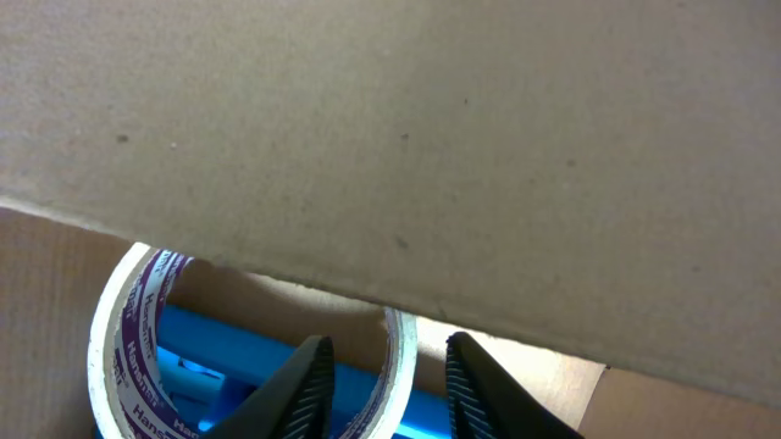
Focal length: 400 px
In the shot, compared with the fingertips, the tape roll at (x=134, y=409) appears lower.
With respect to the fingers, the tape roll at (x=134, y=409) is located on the left.
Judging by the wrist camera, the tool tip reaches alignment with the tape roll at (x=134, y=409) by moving down.
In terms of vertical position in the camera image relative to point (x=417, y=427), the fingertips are further up.
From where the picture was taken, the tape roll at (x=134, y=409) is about 0.101 m away.
